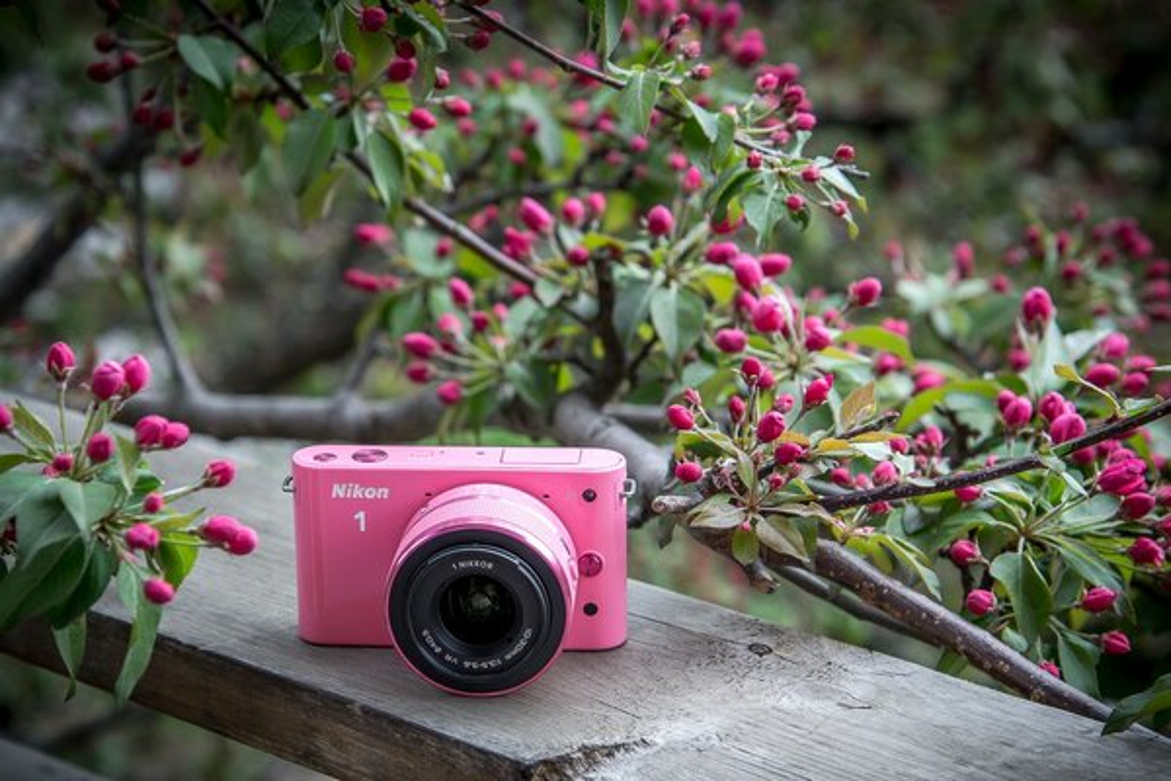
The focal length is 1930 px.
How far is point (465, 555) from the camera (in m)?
0.575
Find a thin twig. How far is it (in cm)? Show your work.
Location: (149, 270)
Opposite edges: (125, 75), (180, 387)
Size in the image = sqrt((180 - 125)^2 + (387 - 75)^2) = 317 px
Actual size ≈ 15.2 cm
Distance = focal length * actual size / size in the image = 1930 * 15.2 / 317 = 92.5 cm
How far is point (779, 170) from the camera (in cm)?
63.5
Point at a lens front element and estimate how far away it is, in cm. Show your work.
Location: (479, 610)
Opposite edges: (440, 598), (514, 621)
Size in the image = sqrt((514 - 440)^2 + (621 - 598)^2) = 77 px
Actual size ≈ 2.4 cm
Distance = focal length * actual size / size in the image = 1930 * 2.4 / 77 = 60.2 cm
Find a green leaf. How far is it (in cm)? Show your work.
Location: (137, 633)
Opposite edges: (123, 703), (137, 573)
Size in the image = sqrt((137 - 123)^2 + (703 - 573)^2) = 131 px
Actual size ≈ 3.8 cm
Distance = focal length * actual size / size in the image = 1930 * 3.8 / 131 = 56.0 cm
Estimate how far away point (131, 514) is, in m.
0.564
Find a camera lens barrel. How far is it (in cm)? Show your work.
Location: (483, 592)
Opposite edges: (455, 690), (510, 489)
Size in the image = sqrt((510 - 455)^2 + (690 - 489)^2) = 208 px
Actual size ≈ 6.3 cm
Distance = focal length * actual size / size in the image = 1930 * 6.3 / 208 = 58.5 cm
